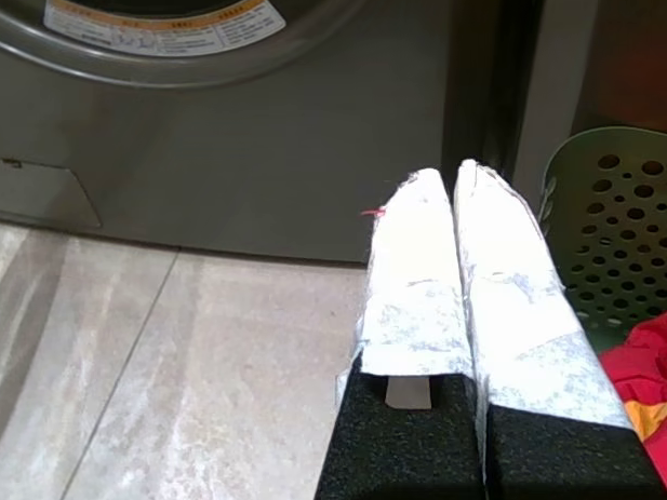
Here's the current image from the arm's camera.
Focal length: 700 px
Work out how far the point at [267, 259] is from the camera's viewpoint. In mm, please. 964 mm
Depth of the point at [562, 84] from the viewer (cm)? 61.6 cm
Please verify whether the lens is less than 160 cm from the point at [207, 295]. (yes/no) yes
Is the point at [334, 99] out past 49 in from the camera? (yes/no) no
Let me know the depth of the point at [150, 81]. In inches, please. 28.6 in
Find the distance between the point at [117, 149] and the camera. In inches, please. 32.4 in
